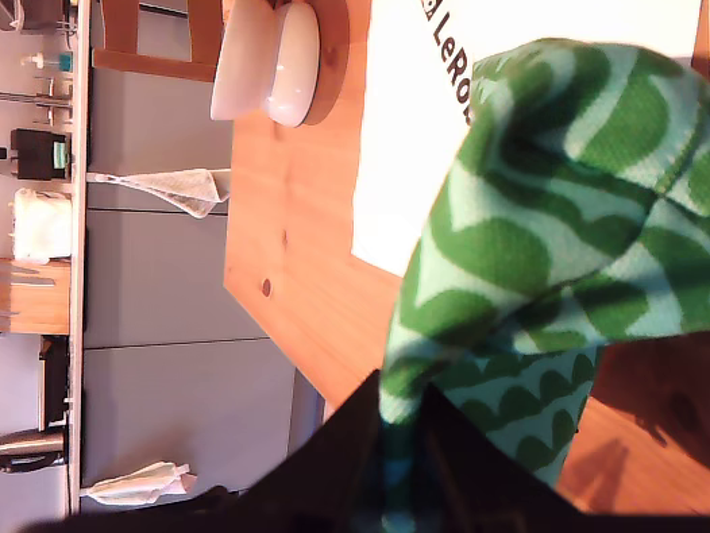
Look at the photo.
the point at (107, 201) range from camera (mm) = 1918
distance from camera to the point at (702, 455) (mm) = 232
excess range of the point at (269, 172) relative to the point at (612, 478) (mm) = 465
